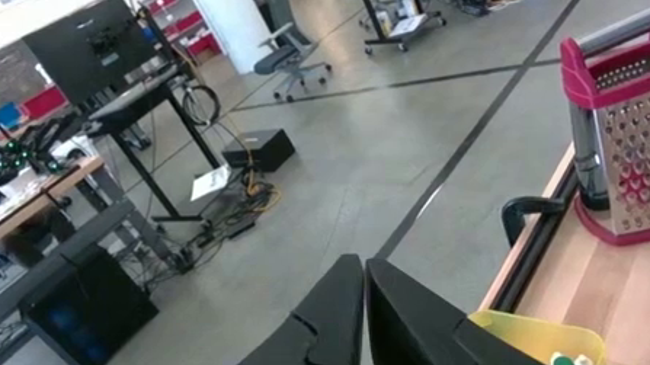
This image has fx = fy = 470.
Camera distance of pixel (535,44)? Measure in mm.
around 3161 mm
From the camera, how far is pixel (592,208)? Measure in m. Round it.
around 0.59 m
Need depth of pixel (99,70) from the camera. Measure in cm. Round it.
around 276 cm
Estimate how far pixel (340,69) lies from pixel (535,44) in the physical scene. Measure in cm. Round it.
around 205 cm
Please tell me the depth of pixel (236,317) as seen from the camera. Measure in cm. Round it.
around 226 cm
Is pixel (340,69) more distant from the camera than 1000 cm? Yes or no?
no
